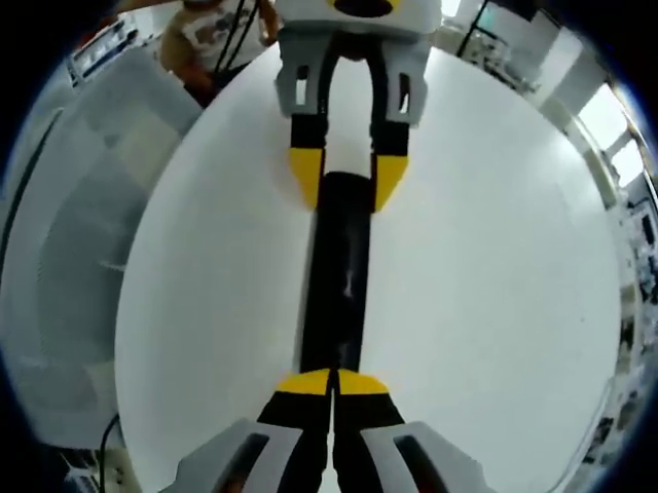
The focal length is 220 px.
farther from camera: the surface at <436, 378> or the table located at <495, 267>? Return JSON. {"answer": "table located at <495, 267>"}
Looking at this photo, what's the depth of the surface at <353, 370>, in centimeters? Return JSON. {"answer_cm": 13}
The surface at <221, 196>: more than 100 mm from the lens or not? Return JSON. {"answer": true}
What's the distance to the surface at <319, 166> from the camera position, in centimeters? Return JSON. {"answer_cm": 13}
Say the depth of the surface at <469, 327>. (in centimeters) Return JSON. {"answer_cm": 15}
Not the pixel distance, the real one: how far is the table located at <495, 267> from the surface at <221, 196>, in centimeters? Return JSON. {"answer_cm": 26}
